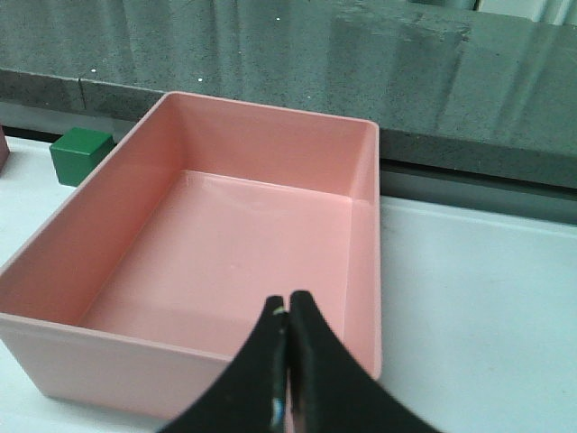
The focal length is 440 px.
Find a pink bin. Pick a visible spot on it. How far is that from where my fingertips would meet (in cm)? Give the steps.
Where the fingertips would meet: pixel (294, 327), depth ≈ 11.7 cm
Pink bin: pixel (217, 271), depth ≈ 42.3 cm
Forward = object depth - fingertip depth = 42.3 - 11.7 = 30.6 cm
Right of the fingertips ≈ -7.2 cm
Down from the fingertips ≈ 3.0 cm
Total distance = √(forward² + right² + down²) = √(30.6² + (-7.2)² + 3.0²) = 31.6 cm
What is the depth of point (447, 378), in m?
0.359
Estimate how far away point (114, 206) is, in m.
0.403
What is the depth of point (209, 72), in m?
0.577
